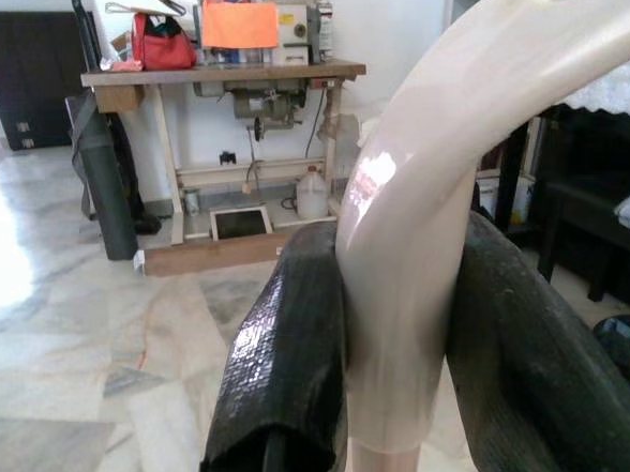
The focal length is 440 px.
Q1. In this image, which is closer: the point at x=402, y=378 or the point at x=177, y=389?
A1. point at x=402, y=378

Q2. The point at x=426, y=283 is how far from the camera, in millimetres?
A2. 69

Q3. How do the point at x=386, y=427 and the point at x=139, y=382 compare, which is closer to the camera?
A3. point at x=386, y=427

Q4. Find the depth of the point at x=624, y=101. Report lengths in millimetres.
A4. 1004

Q5. the depth at the point at x=148, y=328, in millimetres?
A5. 1272

Q6. What's the spatial distance between the point at x=402, y=378 and the point at x=148, y=328, in millimetres?
A6. 1313

